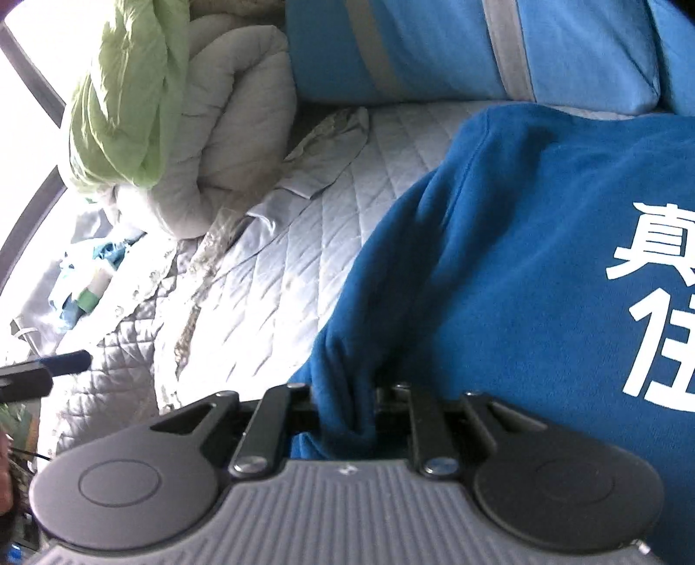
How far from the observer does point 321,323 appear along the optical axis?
257mm

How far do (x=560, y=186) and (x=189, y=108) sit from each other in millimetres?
483

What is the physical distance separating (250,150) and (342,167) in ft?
0.549

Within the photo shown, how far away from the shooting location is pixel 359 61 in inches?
15.39

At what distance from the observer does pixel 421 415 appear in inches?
3.00

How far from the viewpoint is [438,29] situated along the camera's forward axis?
0.950 feet

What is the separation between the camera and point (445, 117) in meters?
0.374

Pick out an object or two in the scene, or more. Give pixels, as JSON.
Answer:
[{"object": "blue sweatshirt", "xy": [521, 261]}]

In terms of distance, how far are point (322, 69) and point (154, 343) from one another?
1.709ft

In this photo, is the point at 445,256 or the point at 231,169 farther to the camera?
the point at 231,169

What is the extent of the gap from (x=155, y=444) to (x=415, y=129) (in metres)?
0.441

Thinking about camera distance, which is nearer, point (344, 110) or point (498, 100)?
point (498, 100)

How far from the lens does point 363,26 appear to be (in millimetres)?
341

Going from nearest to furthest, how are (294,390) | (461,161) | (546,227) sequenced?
(294,390) → (546,227) → (461,161)

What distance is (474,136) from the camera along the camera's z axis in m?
0.179

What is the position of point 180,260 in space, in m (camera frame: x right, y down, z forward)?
(-0.286, -0.057, 0.506)

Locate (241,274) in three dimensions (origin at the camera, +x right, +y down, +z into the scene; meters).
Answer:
(-0.121, -0.021, 0.365)

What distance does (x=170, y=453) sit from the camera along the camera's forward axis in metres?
0.054
